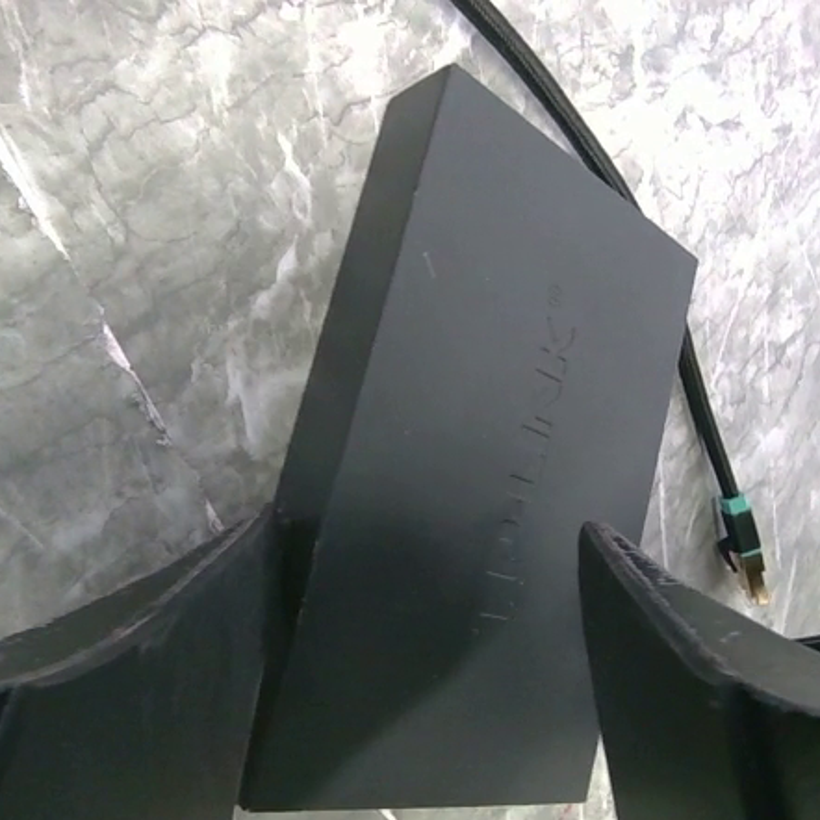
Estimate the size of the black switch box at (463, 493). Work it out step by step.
Real size ≈ 14.9 cm
Edges: (397, 805), (540, 134)
Size in pixels = √((540 − 397)² + (805 − 134)²) = 686 px
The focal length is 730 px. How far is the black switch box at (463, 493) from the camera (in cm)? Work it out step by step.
Depth = focal length × real size ÷ size in pixels = 730 × 14.9 ÷ 686 = 15.9 cm
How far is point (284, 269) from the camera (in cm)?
16.1
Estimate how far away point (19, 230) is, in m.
0.13
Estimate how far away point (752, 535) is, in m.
0.26
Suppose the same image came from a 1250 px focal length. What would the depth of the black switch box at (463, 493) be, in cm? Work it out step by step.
Depth = focal length × real size ÷ size in pixels = 1250 × 14.9 ÷ 686 = 27.2 cm
